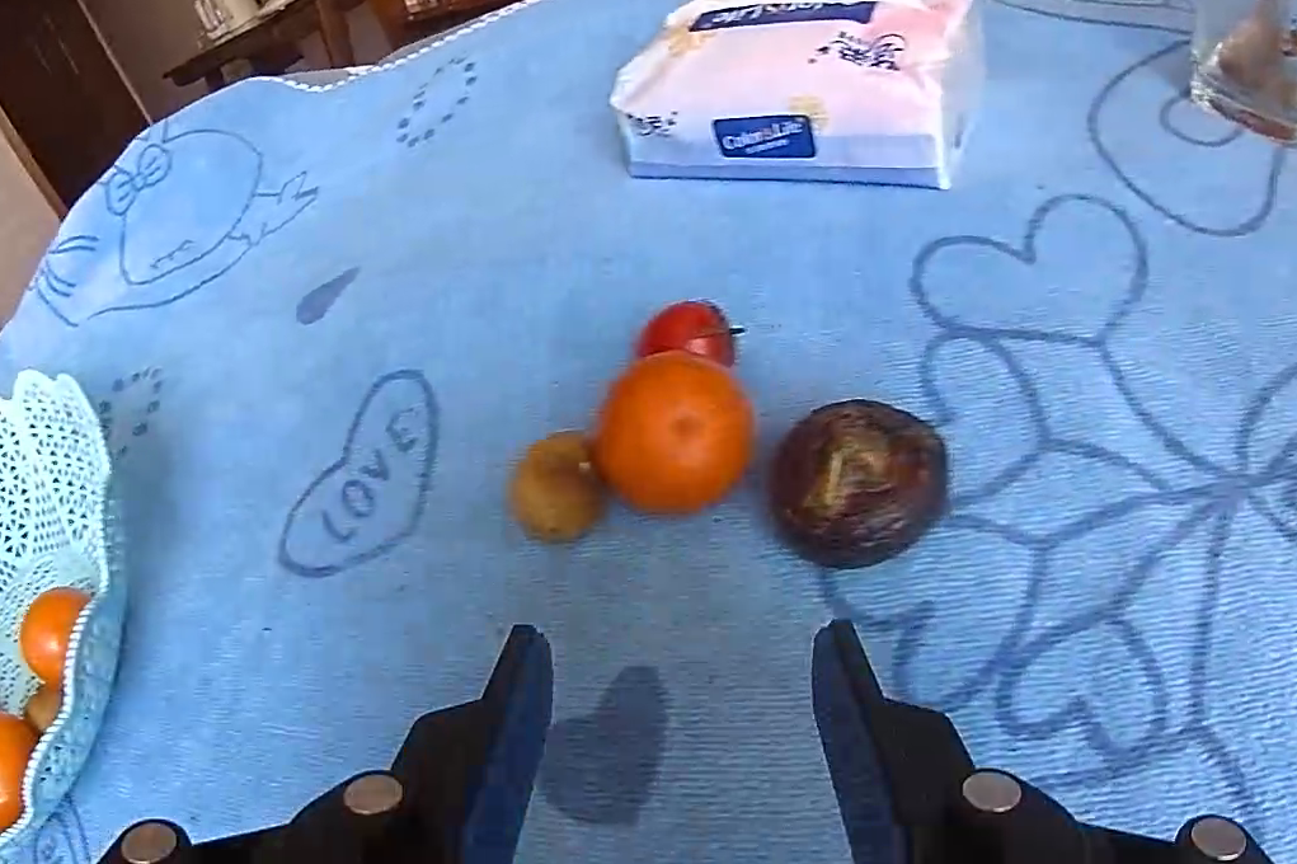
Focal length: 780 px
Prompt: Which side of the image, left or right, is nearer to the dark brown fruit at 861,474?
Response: right

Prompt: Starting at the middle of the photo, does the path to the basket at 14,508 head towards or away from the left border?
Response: towards

